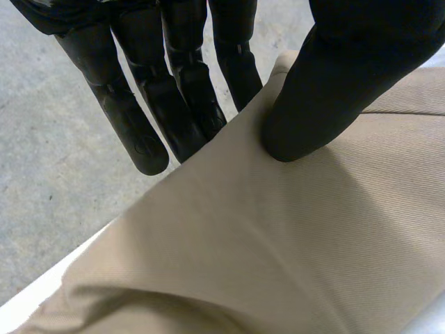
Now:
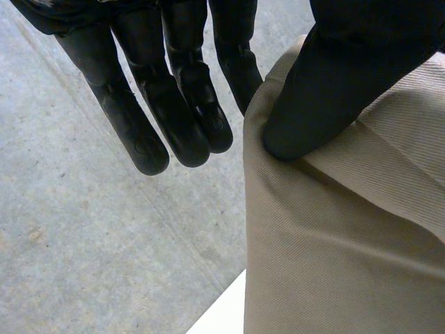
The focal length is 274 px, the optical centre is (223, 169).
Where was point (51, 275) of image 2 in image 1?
out of view
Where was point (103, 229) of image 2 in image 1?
out of view
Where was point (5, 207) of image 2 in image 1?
out of view
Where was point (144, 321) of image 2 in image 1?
[61, 193]
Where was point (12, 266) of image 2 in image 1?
out of view
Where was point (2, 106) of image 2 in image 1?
out of view
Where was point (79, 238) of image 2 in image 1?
out of view
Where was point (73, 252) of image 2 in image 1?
out of view
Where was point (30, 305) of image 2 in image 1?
out of view
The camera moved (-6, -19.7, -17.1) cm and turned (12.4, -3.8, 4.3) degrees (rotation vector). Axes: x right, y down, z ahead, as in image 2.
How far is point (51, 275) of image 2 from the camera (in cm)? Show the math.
Same point in image 1: out of view, so can't triangulate
Depth by eye ≈ 58.6 cm
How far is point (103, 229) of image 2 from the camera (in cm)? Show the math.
Same point in image 1: out of view, so can't triangulate
Depth by eye ≈ 64.7 cm
